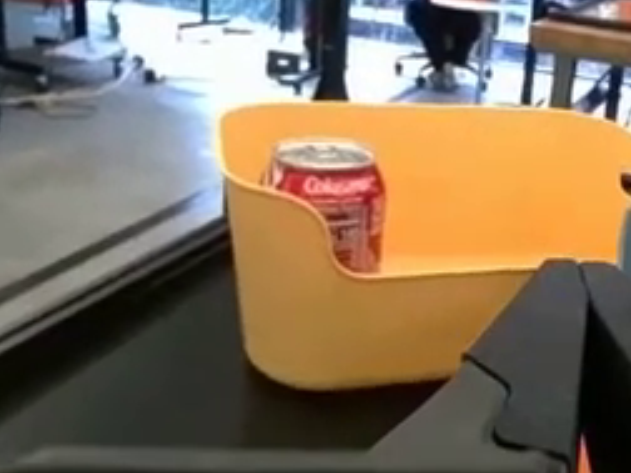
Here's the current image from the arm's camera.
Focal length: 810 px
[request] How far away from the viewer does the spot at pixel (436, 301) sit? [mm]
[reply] ~425 mm.
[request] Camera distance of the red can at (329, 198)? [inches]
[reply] ~16.6 in.
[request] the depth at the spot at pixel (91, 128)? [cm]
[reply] ~368.8 cm.
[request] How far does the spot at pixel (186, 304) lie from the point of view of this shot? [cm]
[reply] ~55.2 cm.
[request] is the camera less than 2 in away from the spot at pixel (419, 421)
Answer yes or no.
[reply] No.
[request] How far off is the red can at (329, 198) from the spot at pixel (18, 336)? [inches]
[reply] ~7.0 in.
